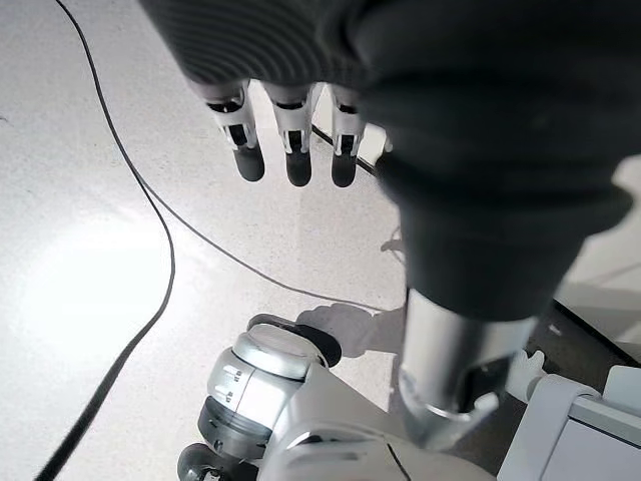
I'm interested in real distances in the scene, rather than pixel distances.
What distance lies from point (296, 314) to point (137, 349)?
303mm

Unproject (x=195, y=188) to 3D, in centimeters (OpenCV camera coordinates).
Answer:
(-24.7, -15.8, 63.2)

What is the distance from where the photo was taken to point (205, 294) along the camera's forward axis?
1.977 ft

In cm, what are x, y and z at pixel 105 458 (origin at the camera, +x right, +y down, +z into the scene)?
(-37.3, 34.3, 54.8)

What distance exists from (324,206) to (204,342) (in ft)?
1.194

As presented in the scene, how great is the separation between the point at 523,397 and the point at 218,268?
64.0 cm

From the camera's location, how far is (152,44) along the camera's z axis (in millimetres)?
661

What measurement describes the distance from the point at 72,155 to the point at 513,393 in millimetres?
997

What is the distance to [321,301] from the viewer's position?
0.632 meters

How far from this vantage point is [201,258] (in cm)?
61.2

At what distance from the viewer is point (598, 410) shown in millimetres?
458

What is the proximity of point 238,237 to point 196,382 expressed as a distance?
0.944ft

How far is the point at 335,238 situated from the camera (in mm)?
652

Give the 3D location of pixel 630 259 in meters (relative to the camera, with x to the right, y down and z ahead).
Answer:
(0.480, -0.010, 0.470)

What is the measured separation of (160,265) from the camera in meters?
0.600

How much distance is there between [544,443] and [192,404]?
1.976 feet

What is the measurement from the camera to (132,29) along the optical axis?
66.2 centimetres

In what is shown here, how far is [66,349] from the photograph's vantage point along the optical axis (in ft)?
1.859
